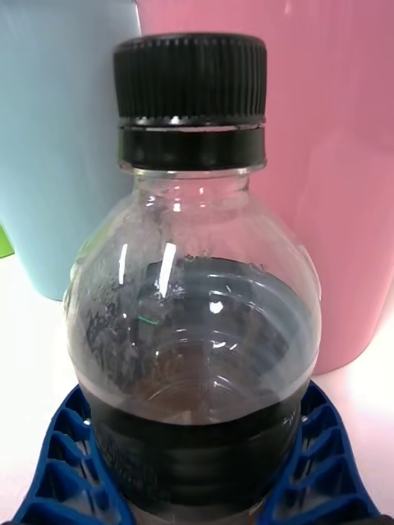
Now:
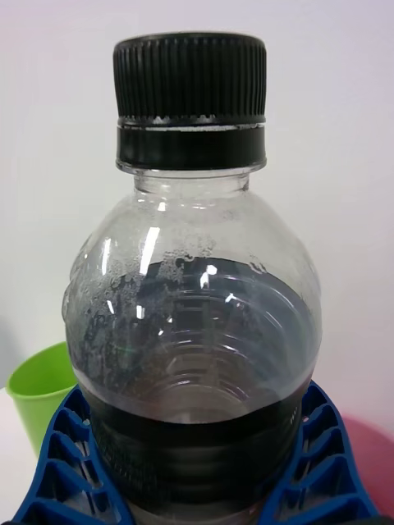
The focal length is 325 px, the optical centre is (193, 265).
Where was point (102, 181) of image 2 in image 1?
out of view
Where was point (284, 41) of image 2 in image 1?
out of view
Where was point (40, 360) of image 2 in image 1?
out of view
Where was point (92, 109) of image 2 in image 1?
out of view
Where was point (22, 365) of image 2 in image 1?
out of view
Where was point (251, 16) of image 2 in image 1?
out of view
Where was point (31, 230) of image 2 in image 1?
out of view
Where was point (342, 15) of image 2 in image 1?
out of view
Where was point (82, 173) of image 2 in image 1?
out of view
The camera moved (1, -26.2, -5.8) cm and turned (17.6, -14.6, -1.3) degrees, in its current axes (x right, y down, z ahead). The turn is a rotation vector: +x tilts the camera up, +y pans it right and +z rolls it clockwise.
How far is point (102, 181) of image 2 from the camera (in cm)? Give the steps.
Match in image 1: out of view, so can't triangulate
Depth ≈ 44.5 cm
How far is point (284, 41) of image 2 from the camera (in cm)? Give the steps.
Match in image 1: out of view, so can't triangulate
Depth ≈ 25.9 cm
